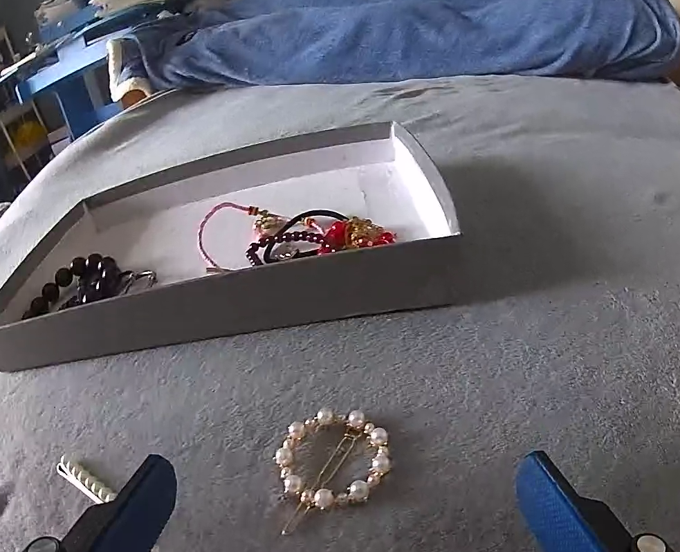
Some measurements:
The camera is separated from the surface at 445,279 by 18.6cm.
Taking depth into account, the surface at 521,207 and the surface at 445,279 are 12.4cm apart.
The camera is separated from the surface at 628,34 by 62.1cm.
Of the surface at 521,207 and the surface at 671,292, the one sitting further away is the surface at 521,207.
